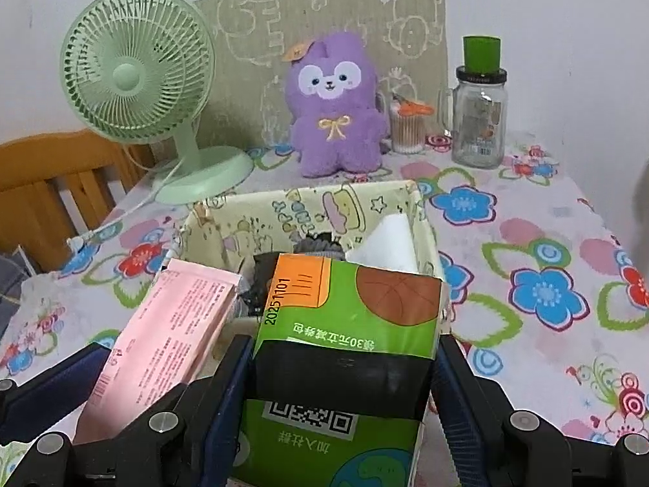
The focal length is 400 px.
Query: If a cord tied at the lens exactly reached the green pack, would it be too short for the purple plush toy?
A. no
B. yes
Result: B.
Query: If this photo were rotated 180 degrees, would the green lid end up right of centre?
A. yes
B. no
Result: B.
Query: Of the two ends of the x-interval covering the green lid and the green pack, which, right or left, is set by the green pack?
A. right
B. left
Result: B.
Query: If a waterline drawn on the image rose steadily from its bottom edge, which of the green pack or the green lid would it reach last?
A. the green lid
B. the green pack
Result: A.
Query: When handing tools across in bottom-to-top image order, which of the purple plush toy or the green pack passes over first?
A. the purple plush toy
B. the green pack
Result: B.
